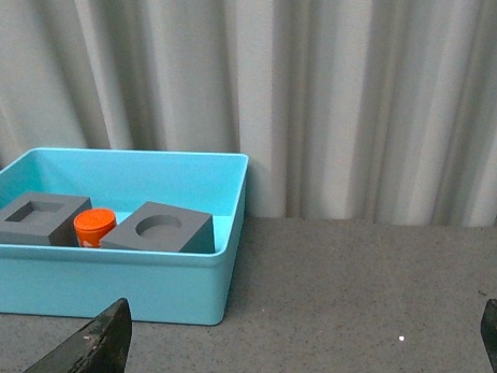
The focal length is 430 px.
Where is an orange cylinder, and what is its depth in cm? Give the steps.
Pixel: (93, 224)
Endpoints: (75, 227), (112, 227)
Size in the image = 112 − 75 = 37 px
Physical size ≈ 3.9 cm
Distance = focal length × physical size ÷ size in the image = 430 × 3.9 ÷ 37 = 45.3 cm
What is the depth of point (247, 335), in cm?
44.0
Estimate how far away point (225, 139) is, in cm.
62.5
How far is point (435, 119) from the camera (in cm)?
55.4
